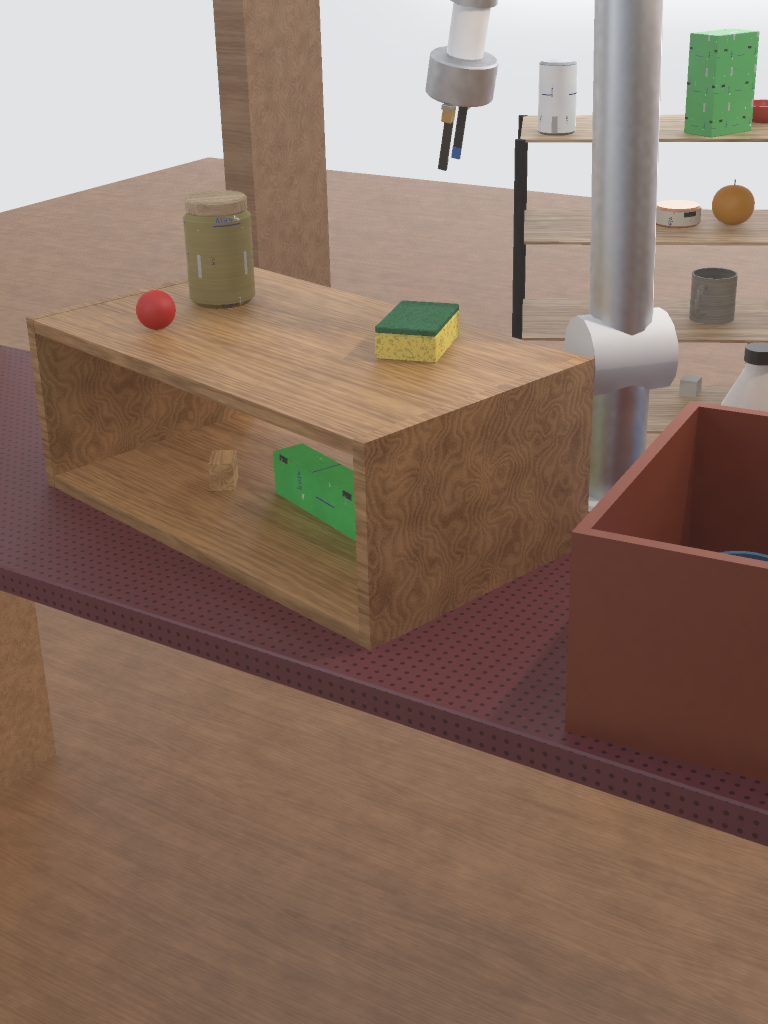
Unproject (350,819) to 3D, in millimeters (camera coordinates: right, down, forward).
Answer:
(-51, 470, 2155)

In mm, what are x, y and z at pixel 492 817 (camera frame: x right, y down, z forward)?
(165, 466, 2151)

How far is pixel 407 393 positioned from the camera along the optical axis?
4.047 feet

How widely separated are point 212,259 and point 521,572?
46.2 centimetres

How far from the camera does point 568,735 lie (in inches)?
42.57

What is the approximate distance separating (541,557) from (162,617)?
0.360 metres

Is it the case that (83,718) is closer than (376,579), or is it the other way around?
(376,579)

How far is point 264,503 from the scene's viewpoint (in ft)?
4.783

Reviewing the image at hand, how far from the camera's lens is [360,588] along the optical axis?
3.902ft

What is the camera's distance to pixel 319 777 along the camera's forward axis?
88.83 inches

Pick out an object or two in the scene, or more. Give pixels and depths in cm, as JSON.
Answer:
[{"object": "ball", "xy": [155, 309], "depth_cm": 139.8}, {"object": "sponge", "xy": [417, 331], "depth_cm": 129.6}]

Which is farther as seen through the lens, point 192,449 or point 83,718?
point 83,718

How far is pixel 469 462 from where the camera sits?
1.225 metres

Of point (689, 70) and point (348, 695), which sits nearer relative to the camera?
point (348, 695)

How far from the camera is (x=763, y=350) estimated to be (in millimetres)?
1311

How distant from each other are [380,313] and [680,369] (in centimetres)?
271.7

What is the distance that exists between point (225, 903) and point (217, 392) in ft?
3.228

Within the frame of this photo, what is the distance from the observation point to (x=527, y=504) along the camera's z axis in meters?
1.300
